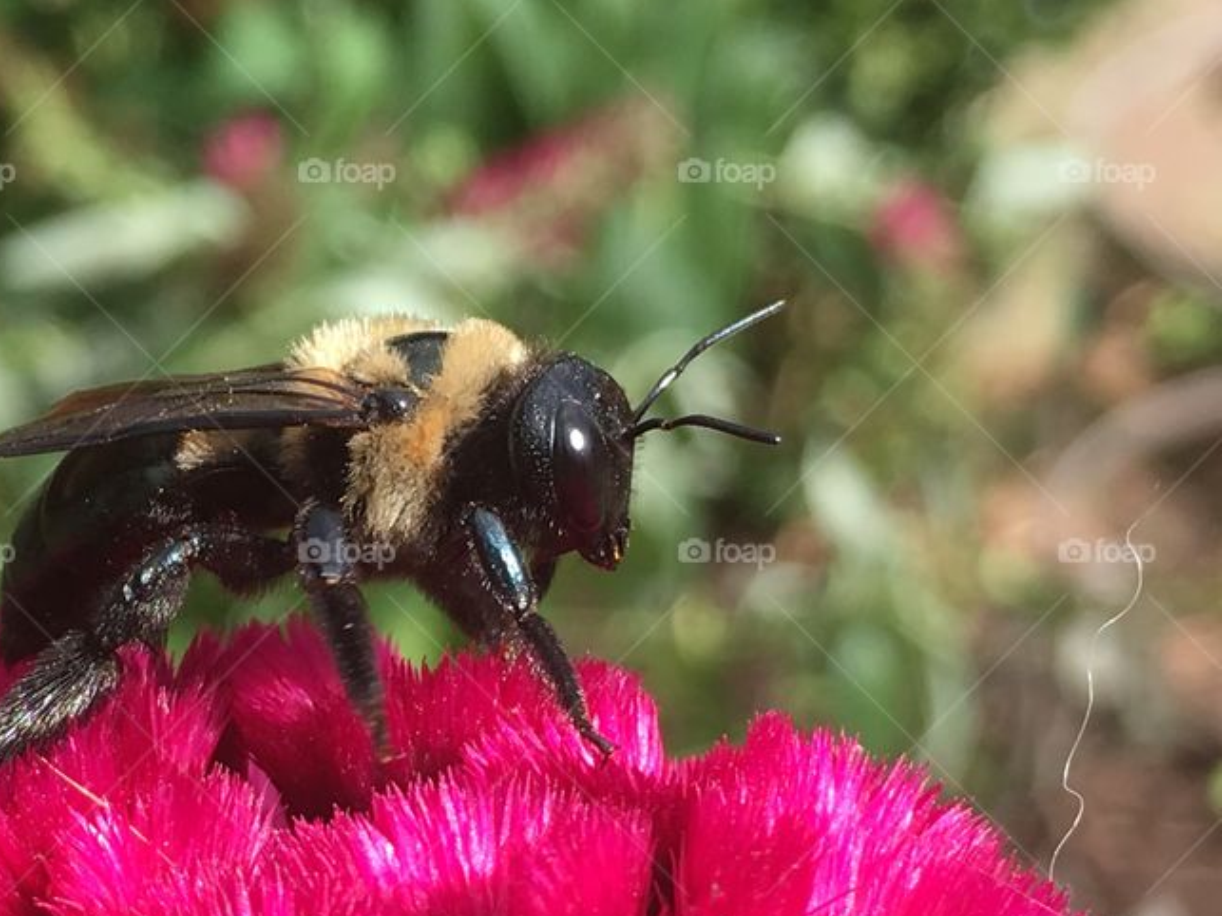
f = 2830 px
Set the gripper width for the bee @ (318,506): how wide is it, in millimeters? A rough figure will do. Reply in plain English.
=> Side to side, the width of the bee @ (318,506) is about 12 millimetres.
How long is the bee @ (318,506) in actual size, in millimeters? A rough figure will do. Reply in plain English.
=> The longest measurement of the bee @ (318,506) is around 23 millimetres.
